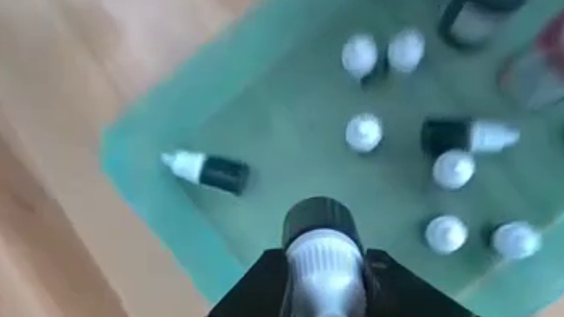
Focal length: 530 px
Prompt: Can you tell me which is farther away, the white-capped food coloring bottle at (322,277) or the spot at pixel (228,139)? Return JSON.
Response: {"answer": "spot at pixel (228,139)"}

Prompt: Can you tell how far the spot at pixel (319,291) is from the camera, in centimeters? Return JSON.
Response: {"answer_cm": 9.7}

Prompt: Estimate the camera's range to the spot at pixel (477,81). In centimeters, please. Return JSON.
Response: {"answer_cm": 29.4}

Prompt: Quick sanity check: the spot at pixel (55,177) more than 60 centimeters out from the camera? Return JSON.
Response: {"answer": false}

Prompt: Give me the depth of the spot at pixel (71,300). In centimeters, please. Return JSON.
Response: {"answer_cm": 31.1}

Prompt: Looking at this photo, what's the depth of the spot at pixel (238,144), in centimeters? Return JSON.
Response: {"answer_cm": 30.8}

